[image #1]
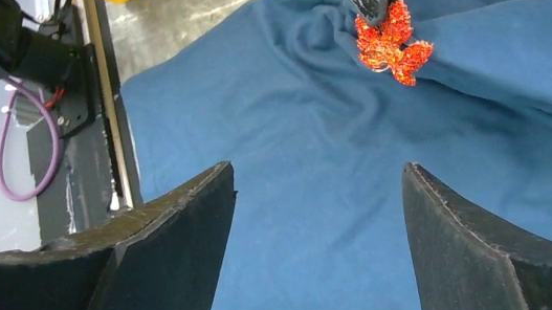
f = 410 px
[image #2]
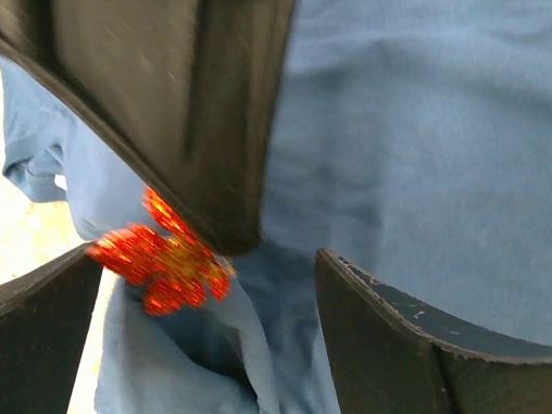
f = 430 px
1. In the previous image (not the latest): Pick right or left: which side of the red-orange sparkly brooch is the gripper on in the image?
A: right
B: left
B
